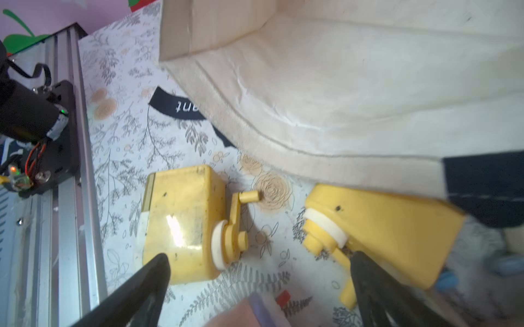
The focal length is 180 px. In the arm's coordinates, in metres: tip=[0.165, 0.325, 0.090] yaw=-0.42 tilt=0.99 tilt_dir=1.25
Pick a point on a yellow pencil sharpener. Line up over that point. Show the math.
Yellow pencil sharpener: at (184, 228)
Where the gripper would land: (271, 269)
Offset right in the picture ≈ -0.063 m
Offset up in the picture ≈ 0.023 m
Picture right, in the arm's axes = (cos(yaw), sin(yaw)) = (cos(-0.42), sin(-0.42)) = (0.913, -0.408)
Picture up, in the arm's axes = (-sin(yaw), cos(yaw)) = (0.408, 0.913)
Move = offset right · picture right + offset up · picture up = -0.063 · (0.913, -0.408) + 0.023 · (0.408, 0.913) = (-0.048, 0.047) m
Target = tip + move = (0.165, 0.325) + (-0.048, 0.047) = (0.117, 0.372) m
Distance to move = √((-0.048)² + 0.047²) = 0.067 m
Lined up already (within 0.02 m)? 0.067 ≥ 0.02, so no
